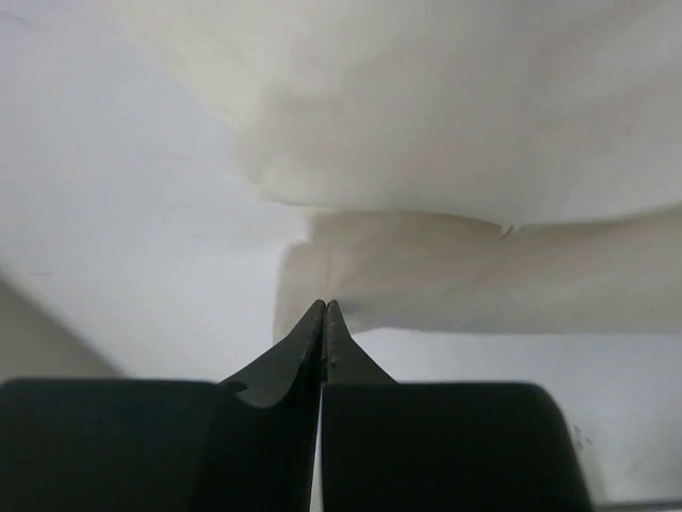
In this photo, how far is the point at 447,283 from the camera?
0.200 metres

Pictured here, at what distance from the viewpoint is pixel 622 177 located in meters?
0.156

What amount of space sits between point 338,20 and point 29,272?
25.5 cm

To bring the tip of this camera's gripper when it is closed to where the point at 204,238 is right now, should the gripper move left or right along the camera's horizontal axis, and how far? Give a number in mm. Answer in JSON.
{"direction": "left", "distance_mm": 66}

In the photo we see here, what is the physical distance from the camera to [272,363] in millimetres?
89

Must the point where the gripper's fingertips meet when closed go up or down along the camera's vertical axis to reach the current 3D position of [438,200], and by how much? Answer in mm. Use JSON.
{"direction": "up", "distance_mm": 42}

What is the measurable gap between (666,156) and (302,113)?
0.135 meters

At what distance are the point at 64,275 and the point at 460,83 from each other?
25.7 cm

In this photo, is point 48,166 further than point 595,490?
No

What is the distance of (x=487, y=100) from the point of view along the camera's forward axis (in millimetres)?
150

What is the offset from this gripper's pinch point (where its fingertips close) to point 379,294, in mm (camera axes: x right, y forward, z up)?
(26, 64, -1)

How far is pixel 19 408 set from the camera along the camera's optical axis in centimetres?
3.3

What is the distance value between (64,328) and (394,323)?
0.242 meters

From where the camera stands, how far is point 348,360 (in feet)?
0.297

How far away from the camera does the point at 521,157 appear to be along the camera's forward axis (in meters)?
0.160

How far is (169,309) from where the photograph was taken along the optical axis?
0.259 metres

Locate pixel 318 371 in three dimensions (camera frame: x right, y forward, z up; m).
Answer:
(-0.005, 0.092, -0.025)

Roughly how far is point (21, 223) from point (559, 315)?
0.300 metres

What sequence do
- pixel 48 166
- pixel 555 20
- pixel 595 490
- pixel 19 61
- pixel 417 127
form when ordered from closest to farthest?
pixel 555 20
pixel 417 127
pixel 19 61
pixel 48 166
pixel 595 490

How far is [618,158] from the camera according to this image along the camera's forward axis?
15.2cm

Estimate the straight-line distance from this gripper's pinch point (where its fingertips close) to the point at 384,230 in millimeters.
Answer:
58

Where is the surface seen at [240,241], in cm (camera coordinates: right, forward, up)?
(-5.2, 21.5, 0.9)

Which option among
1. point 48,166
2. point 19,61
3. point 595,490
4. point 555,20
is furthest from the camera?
point 595,490

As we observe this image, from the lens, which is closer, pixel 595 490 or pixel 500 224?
pixel 500 224

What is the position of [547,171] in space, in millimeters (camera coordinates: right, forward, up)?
(80, 160, 34)

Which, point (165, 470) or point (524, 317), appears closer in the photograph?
point (165, 470)
